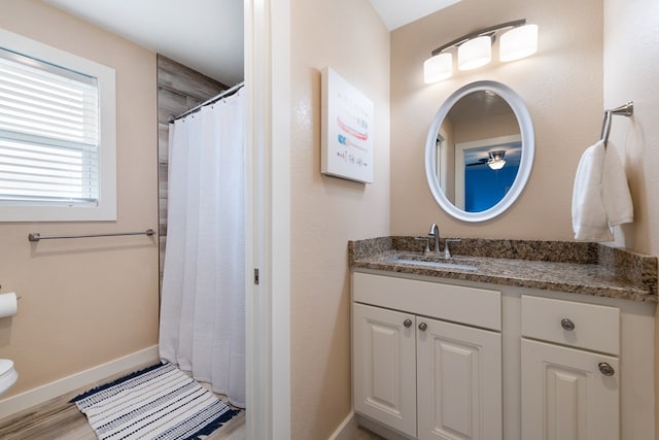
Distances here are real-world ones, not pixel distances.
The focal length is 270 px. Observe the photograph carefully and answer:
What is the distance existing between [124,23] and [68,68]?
0.46 meters

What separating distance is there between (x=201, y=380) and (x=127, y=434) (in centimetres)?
48

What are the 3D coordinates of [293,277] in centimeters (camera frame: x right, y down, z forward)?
(-14, 23, 105)

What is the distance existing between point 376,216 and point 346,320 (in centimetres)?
65

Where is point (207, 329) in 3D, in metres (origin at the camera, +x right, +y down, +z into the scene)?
(-0.82, 0.73, 1.79)

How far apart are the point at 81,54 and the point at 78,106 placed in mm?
340

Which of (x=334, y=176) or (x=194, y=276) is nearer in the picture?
(x=334, y=176)

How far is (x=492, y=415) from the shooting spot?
1.05 m

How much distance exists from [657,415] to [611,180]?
75cm

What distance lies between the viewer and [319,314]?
47.1 inches

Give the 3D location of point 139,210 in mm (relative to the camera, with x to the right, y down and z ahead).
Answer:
(-1429, -70, 2010)

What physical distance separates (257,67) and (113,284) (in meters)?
1.86

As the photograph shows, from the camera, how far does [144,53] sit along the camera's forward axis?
204cm

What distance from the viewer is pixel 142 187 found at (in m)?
2.02

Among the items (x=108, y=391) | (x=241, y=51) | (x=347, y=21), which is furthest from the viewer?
(x=241, y=51)

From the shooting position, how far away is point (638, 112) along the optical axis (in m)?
0.91

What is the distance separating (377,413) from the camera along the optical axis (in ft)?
4.33

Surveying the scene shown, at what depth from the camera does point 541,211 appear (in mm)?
1424

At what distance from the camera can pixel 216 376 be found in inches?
66.2

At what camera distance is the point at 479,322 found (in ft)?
3.53

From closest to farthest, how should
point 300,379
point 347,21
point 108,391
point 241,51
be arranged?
point 300,379, point 347,21, point 108,391, point 241,51

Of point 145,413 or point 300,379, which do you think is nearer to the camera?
point 300,379

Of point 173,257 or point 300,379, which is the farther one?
point 173,257
